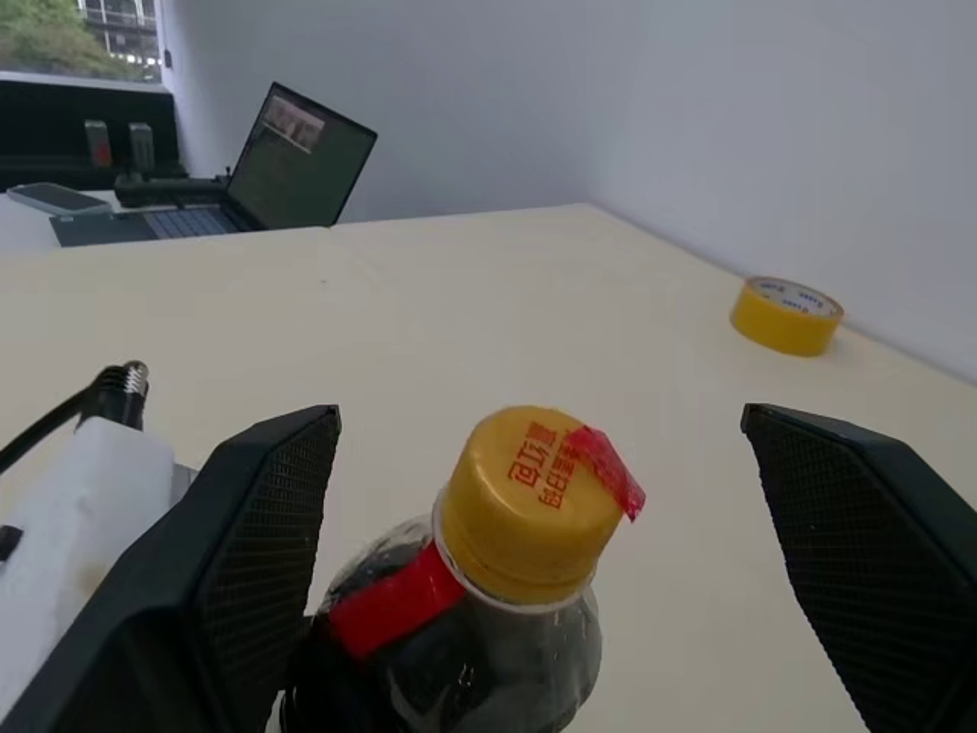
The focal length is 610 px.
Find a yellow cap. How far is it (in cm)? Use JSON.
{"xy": [530, 518], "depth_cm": 7.7}
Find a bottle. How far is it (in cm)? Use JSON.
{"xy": [463, 614], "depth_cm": 8.7}
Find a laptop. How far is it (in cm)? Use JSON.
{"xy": [303, 156], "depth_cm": 85.4}
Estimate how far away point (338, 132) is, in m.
0.824
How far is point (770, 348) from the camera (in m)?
0.534
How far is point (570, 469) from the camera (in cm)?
8.4
